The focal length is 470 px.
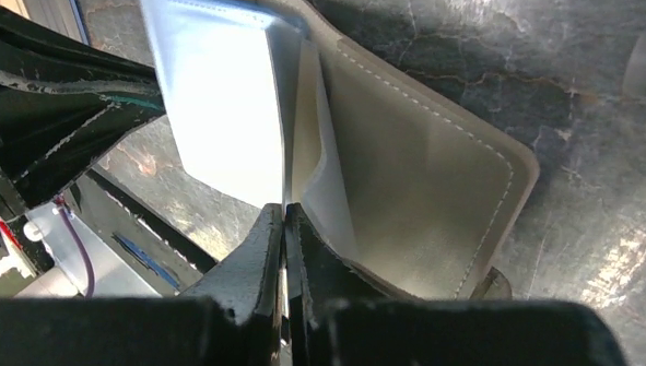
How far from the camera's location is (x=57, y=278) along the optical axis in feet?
3.167

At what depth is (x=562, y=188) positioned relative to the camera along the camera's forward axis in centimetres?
12.2

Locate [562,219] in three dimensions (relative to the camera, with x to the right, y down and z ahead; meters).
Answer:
(0.062, 0.009, 0.127)

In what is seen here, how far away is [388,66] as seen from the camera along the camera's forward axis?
0.133 m

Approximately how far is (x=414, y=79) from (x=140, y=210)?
12.20 inches

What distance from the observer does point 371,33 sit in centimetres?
13.1

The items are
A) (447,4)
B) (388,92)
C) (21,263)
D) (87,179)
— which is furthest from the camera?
(21,263)

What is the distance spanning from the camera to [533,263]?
0.464 ft

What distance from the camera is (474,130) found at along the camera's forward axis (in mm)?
126

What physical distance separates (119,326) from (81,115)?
16.8 centimetres

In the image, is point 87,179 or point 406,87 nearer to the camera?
point 406,87

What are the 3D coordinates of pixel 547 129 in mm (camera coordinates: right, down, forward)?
(53, -13, 115)

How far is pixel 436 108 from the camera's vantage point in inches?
5.09

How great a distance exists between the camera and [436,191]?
146 mm

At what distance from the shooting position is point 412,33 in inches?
4.82

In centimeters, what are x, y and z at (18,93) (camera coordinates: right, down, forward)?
(-10.3, -3.0, 15.0)

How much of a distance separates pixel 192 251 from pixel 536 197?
0.892 ft

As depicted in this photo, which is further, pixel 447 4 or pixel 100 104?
pixel 100 104

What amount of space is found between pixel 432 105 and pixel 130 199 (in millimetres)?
322

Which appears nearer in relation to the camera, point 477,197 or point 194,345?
point 194,345

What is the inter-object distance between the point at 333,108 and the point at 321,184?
2.9cm

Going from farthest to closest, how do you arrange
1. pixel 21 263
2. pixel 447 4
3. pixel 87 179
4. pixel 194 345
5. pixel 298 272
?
pixel 21 263 > pixel 87 179 > pixel 447 4 > pixel 298 272 > pixel 194 345

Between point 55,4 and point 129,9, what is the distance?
5.5 cm
